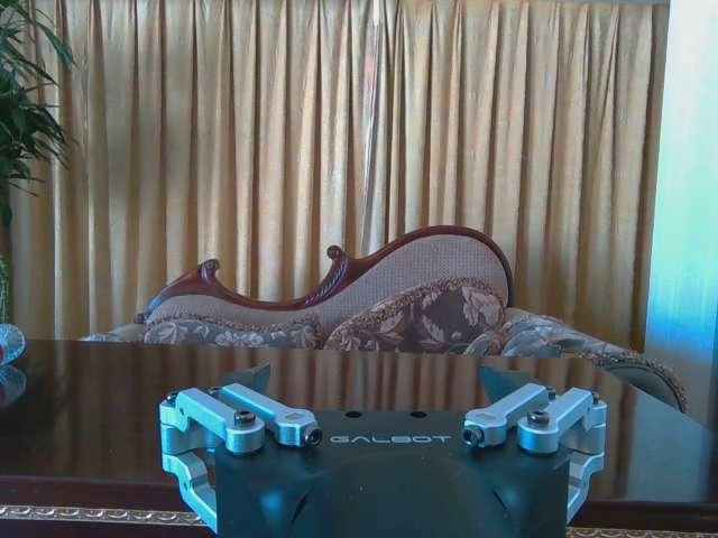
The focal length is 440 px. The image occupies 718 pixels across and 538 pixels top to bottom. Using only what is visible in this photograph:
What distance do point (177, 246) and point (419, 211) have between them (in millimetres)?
1403

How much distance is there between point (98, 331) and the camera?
98.00 inches

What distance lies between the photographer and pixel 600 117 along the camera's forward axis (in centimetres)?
250.0

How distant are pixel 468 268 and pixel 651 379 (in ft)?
2.876

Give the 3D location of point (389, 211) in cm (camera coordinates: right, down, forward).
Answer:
(20.1, -34.4, 250.2)

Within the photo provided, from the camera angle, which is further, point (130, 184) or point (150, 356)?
point (130, 184)

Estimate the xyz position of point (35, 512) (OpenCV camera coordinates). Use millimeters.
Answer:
(-276, 209, 376)

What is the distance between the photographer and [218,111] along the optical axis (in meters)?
2.452

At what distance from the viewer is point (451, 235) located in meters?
1.959

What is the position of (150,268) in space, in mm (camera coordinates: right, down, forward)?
(-1182, -19, 2537)

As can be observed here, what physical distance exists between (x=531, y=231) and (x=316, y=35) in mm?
1640

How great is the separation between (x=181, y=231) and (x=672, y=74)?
8.567 ft

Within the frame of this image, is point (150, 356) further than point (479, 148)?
No

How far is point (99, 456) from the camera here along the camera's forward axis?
41.1 cm

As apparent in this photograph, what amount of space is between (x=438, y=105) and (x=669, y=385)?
1874 mm

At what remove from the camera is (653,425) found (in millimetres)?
516

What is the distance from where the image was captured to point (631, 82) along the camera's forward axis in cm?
247.7

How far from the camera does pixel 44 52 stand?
241.0 centimetres

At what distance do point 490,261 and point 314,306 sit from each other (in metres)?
0.805

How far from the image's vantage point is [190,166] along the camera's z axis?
2.481 meters
